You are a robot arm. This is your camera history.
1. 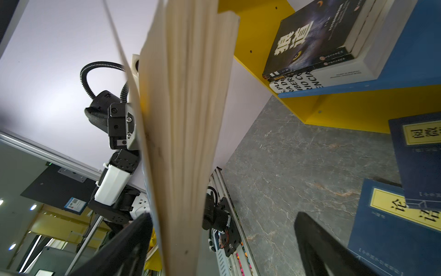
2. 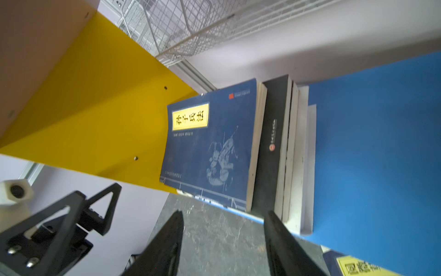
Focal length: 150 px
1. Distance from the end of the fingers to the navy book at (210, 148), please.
~4.5 inches
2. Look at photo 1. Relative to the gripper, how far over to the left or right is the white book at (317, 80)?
7.4 inches to the right
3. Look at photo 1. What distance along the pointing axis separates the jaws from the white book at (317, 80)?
~9.7 inches
